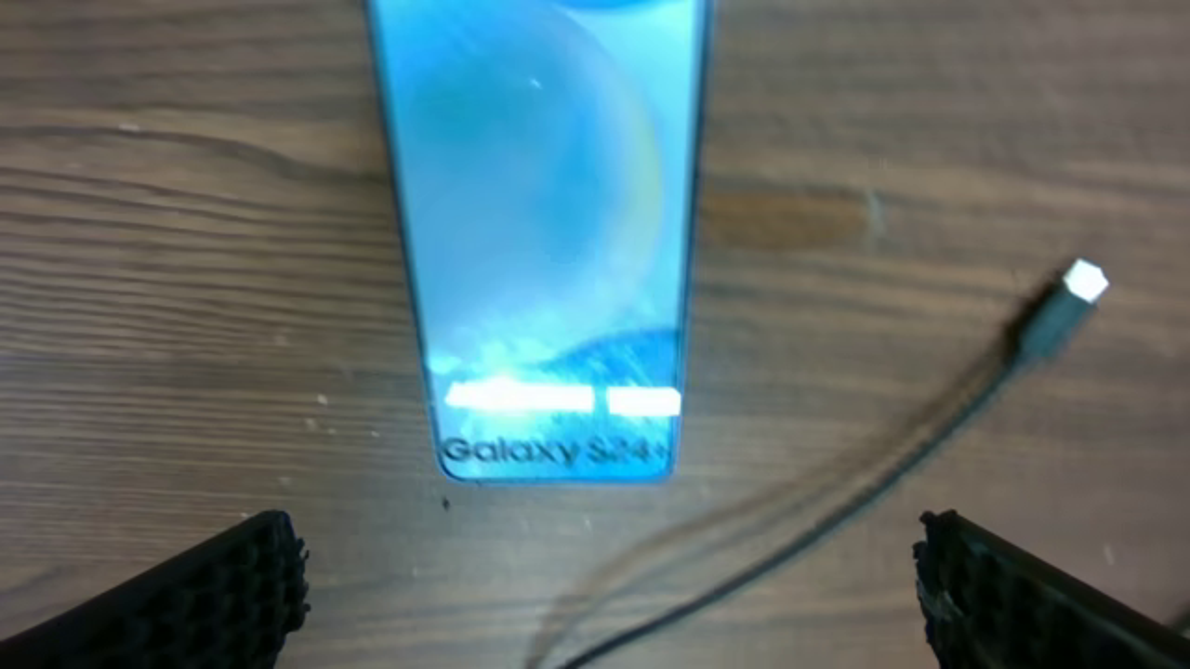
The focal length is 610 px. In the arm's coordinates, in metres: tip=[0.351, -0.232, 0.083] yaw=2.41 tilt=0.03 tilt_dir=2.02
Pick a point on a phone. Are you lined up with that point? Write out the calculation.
Phone: pixel (543, 90)
Going straight down, the gripper lands at: (585, 326)
Gap right in the image: about -0.009 m
Gap up in the image: about 0.061 m
Image right, in the arm's axes = (cos(yaw), sin(yaw)) = (cos(2.41), sin(2.41)) = (-0.744, 0.668)
Image up, in the arm's axes = (-sin(yaw), cos(yaw)) = (-0.668, -0.744)
Move = gap right * image right + gap up * image up = -0.009 * (-0.744, 0.668) + 0.061 * (-0.668, -0.744) = (-0.034, -0.051) m
Target = tip + move = (0.351, -0.232) + (-0.034, -0.051) = (0.317, -0.283) m
Distance to move = sqrt((-0.034)^2 + (-0.051)^2) = 0.061 m
Lined up (within 0.02 m)? 0.061 >= 0.02, so no
